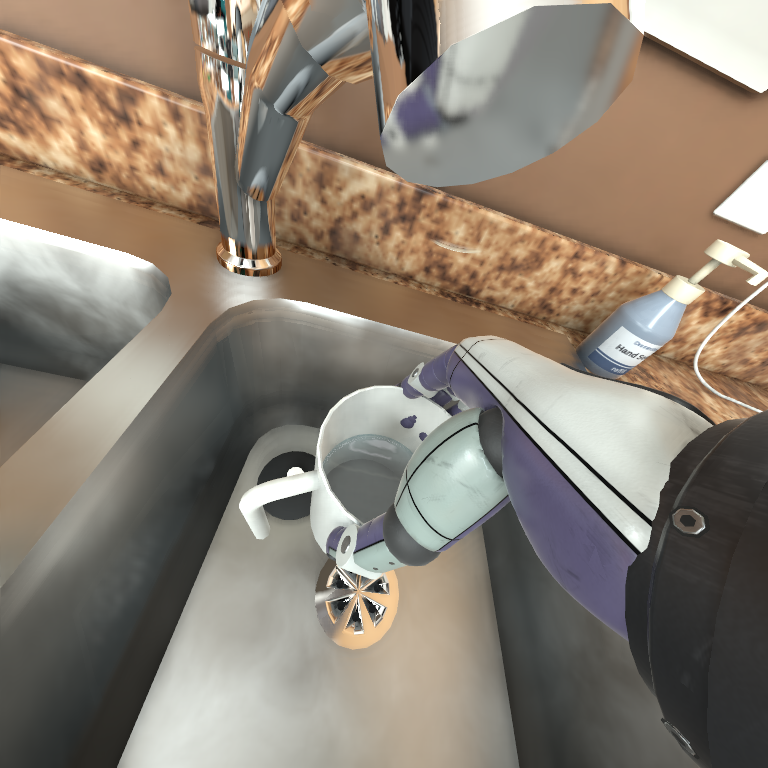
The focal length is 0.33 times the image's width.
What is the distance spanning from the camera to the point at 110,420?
0.157 m

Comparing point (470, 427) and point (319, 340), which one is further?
point (319, 340)

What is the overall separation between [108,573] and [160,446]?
7.2cm

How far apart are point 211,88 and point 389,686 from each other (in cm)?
47.5

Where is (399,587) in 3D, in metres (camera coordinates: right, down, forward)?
(0.016, 0.214, 0.298)

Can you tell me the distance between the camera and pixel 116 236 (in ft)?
0.843

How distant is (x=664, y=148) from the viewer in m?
0.271

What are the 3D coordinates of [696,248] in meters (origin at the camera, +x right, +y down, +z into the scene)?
(0.368, -0.159, 0.334)

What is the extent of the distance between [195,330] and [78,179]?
0.904 feet

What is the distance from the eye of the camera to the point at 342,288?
1.000 ft

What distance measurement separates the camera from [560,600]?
10.01 inches

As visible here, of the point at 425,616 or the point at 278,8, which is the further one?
the point at 425,616

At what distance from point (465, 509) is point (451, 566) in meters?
0.305

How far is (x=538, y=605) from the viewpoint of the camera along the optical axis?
27.3 centimetres

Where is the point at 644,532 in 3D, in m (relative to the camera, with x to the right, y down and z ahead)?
(0.040, 0.023, 0.043)

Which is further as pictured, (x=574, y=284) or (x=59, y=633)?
(x=574, y=284)

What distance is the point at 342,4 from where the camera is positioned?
0.065 metres

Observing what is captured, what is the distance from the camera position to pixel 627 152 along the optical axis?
0.275m

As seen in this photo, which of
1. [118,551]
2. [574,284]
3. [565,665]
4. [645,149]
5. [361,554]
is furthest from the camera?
[574,284]

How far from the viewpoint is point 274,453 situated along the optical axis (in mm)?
349

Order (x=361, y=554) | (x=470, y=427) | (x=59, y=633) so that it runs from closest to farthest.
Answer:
1. (x=470, y=427)
2. (x=361, y=554)
3. (x=59, y=633)

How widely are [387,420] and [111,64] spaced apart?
1.310ft

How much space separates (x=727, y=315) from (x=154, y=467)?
24.43 inches
